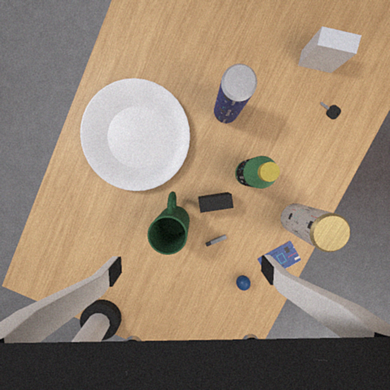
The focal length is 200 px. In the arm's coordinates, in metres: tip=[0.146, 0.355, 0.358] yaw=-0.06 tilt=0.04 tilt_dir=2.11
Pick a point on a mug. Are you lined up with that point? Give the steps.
Mug: at (169, 228)
Spot straight below the gripper: (195, 204)
Gap right in the image ≈ -0.058 m
Gap up in the image ≈ -0.054 m
Image right, in the arm's axes = (cos(yaw), sin(yaw)) = (cos(-0.06), sin(-0.06)) = (0.998, -0.060)
Image up, in the arm's axes = (-sin(yaw), cos(yaw)) = (0.060, 0.998)
Move = gap right × image right + gap up × image up = -0.058 × (0.998, -0.060) + (-0.054) × (0.060, 0.998) = (-0.061, -0.050) m
Target = tip + move = (0.146, 0.355) + (-0.061, -0.050) = (0.085, 0.305) m
Distance to move = √((-0.061)² + (-0.050)²) = 0.079 m
Lined up (within 0.02 m)? 0.079 ≥ 0.02, so no
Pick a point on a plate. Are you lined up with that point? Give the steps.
Plate: at (134, 134)
Spot straight below the gripper: (195, 204)
Gap right in the image ≈ -0.128 m
Gap up in the image ≈ 0.153 m
Image right, in the arm's axes = (cos(yaw), sin(yaw)) = (cos(-0.06), sin(-0.06)) = (0.998, -0.060)
Image up, in the arm's axes = (-sin(yaw), cos(yaw)) = (0.060, 0.998)
Move = gap right × image right + gap up × image up = -0.128 × (0.998, -0.060) + 0.153 × (0.060, 0.998) = (-0.119, 0.160) m
Target = tip + move = (0.146, 0.355) + (-0.119, 0.160) = (0.027, 0.515) m
Distance to move = √((-0.119)² + 0.160²) = 0.199 m
Lined up (within 0.02 m)? 0.199 ≥ 0.02, so no
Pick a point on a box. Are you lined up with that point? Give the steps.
Box: at (215, 202)
Spot straight below the gripper: (195, 204)
Gap right in the image ≈ 0.040 m
Gap up in the image ≈ 0.012 m
Image right, in the arm's axes = (cos(yaw), sin(yaw)) = (cos(-0.06), sin(-0.06)) = (0.998, -0.060)
Image up, in the arm's axes = (-sin(yaw), cos(yaw)) = (0.060, 0.998)
Move = gap right × image right + gap up × image up = 0.040 × (0.998, -0.060) + 0.012 × (0.060, 0.998) = (0.041, 0.010) m
Target = tip + move = (0.146, 0.355) + (0.041, 0.010) = (0.187, 0.365) m
Distance to move = √(0.041² + 0.010²) = 0.042 m
Lined up (within 0.02 m)? 0.042 ≥ 0.02, so no
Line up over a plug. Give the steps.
Plug: at (216, 240)
Spot straight below the gripper: (195, 204)
Gap right in the image ≈ 0.047 m
Gap up in the image ≈ -0.078 m
Image right, in the arm's axes = (cos(yaw), sin(yaw)) = (cos(-0.06), sin(-0.06)) = (0.998, -0.060)
Image up, in the arm's axes = (-sin(yaw), cos(yaw)) = (0.060, 0.998)
Move = gap right × image right + gap up × image up = 0.047 × (0.998, -0.060) + (-0.078) × (0.060, 0.998) = (0.042, -0.081) m
Target = tip + move = (0.146, 0.355) + (0.042, -0.081) = (0.188, 0.274) m
Distance to move = √(0.042² + (-0.081)²) = 0.091 m
Lined up already (within 0.02 m)? 0.091 ≥ 0.02, so no
